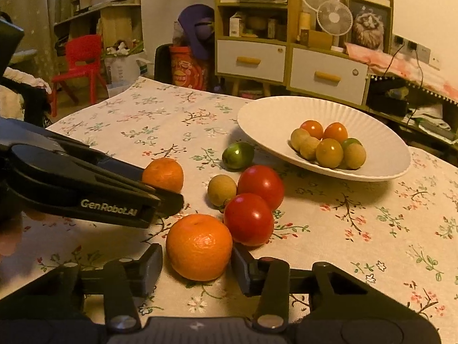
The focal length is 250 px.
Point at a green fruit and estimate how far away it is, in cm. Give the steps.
Position in the image: (238, 157)
Opposite edges: (222, 156), (253, 156)
Size in pixels = 253 - 222 = 31 px
Physical size ≈ 3.2 cm
Depth = focal length · physical size / size in pixels = 250 · 3.2 / 31 = 25.8 cm
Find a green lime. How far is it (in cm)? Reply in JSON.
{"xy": [348, 141], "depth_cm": 23.7}
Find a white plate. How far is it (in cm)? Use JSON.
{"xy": [269, 120], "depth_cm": 29.6}
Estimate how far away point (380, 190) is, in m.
0.215
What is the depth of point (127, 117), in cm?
37.3
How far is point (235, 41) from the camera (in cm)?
105.9
